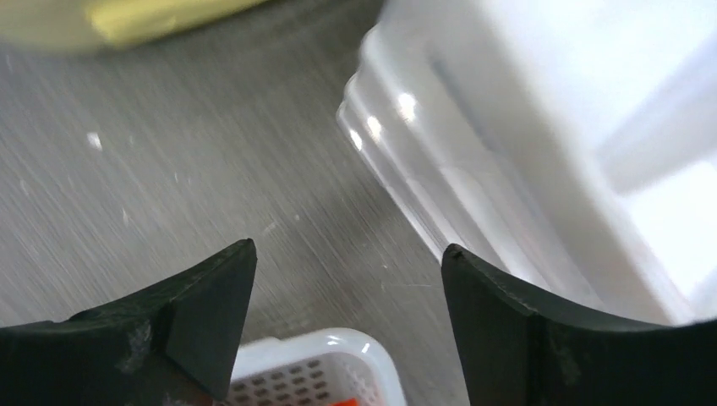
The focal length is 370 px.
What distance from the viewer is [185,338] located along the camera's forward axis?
3.51 inches

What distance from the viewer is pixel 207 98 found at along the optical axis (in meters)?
0.300

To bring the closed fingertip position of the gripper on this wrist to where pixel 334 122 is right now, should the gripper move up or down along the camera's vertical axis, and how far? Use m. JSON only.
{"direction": "up", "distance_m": 0.091}

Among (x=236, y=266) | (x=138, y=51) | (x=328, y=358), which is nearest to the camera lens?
(x=236, y=266)

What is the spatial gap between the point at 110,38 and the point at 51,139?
116 millimetres

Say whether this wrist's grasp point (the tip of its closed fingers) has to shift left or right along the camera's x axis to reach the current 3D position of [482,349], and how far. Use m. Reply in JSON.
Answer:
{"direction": "right", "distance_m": 0.040}

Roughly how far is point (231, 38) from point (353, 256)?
21.0 centimetres

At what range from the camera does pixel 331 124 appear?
1.034 feet

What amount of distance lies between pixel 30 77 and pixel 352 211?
272mm

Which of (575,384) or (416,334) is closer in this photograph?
(575,384)

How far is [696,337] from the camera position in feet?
0.138

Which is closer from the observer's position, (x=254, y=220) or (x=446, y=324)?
(x=254, y=220)

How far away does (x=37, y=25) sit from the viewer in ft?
0.694

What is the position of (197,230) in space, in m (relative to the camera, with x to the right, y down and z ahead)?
(-0.129, 0.019, 0.299)

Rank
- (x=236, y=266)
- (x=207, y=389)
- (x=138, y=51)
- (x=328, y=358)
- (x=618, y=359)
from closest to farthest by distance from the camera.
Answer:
1. (x=618, y=359)
2. (x=207, y=389)
3. (x=236, y=266)
4. (x=328, y=358)
5. (x=138, y=51)

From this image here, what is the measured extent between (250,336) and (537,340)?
0.276 metres

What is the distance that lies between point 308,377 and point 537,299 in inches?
9.99

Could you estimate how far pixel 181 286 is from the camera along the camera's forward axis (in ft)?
0.313

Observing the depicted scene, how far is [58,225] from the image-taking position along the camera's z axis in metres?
0.283

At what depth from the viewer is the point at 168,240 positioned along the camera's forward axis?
0.971ft

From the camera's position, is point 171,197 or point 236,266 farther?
point 171,197

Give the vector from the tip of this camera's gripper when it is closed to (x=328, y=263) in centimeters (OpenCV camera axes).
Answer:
(-1.9, 3.0, 16.6)

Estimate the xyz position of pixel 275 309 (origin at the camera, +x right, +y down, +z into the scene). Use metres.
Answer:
(-0.067, 0.087, 0.309)

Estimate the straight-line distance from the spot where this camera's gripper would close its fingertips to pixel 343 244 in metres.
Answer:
0.169

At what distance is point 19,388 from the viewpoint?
0.160ft

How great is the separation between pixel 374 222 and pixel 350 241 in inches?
1.06

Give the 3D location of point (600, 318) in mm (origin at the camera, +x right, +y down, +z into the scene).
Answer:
(50, 23, 74)
